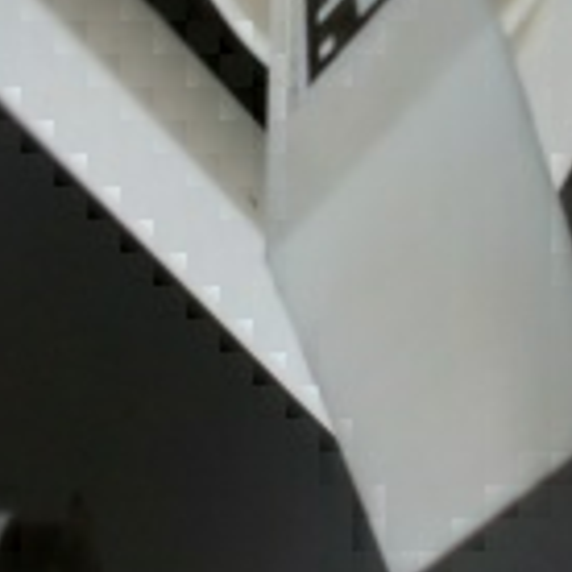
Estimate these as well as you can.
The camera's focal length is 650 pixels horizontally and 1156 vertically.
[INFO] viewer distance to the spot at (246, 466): 0.235 metres
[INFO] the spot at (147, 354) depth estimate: 0.226 metres
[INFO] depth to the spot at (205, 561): 0.251 metres
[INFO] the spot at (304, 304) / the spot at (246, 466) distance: 0.150 metres
